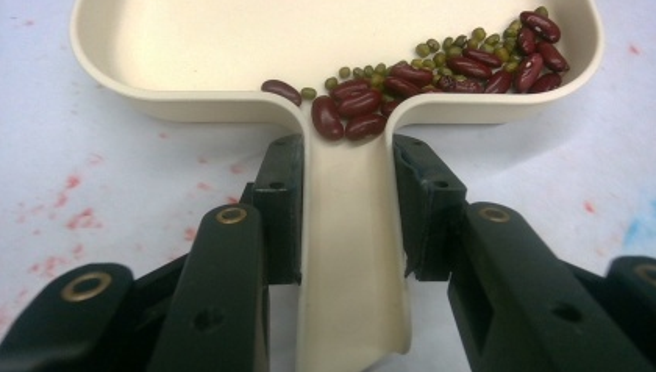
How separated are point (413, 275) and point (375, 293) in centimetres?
1.3

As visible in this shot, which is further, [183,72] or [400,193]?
[183,72]

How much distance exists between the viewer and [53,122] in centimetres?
12.4

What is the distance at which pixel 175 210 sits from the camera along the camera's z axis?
4.53 inches

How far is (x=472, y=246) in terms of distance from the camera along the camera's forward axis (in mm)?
65

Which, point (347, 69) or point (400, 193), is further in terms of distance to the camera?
point (347, 69)

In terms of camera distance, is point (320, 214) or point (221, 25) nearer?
point (320, 214)

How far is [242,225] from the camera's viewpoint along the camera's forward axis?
0.06 metres

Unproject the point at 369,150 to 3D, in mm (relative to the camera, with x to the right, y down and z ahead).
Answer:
(13, -11, 109)

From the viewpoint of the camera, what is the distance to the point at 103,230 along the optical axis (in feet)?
0.37

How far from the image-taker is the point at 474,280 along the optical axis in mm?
65

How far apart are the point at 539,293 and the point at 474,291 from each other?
0.02 meters

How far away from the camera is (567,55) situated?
11.1 centimetres

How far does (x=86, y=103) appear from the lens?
126 mm

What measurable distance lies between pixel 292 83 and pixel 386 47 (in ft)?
0.12

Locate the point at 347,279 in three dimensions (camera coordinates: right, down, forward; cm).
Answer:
(0.6, 2.7, 9.9)

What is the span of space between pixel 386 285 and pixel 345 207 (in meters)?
0.03

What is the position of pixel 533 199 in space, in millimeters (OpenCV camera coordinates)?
(72, 5, 118)

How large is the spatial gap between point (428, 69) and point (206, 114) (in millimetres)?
73

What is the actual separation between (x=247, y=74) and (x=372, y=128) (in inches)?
1.94

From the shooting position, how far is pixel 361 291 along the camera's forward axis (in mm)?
98
